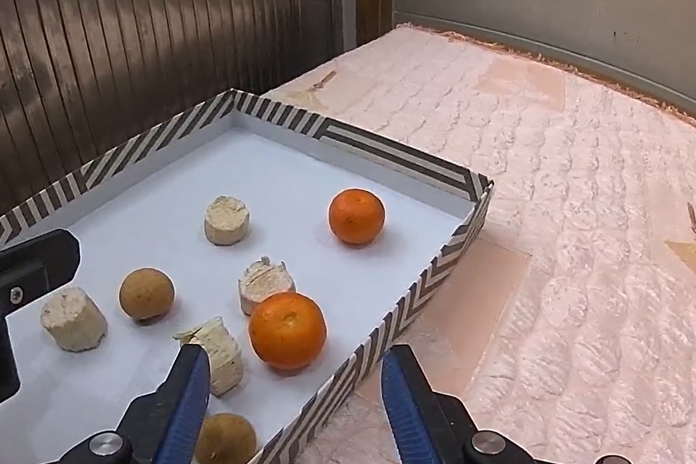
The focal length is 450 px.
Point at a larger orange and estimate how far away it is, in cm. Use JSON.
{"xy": [286, 325], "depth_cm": 18.5}
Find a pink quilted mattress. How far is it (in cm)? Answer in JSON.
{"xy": [635, 306], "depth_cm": 21.0}
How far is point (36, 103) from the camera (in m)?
0.378
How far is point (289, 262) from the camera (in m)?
0.253
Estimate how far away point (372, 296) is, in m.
0.231
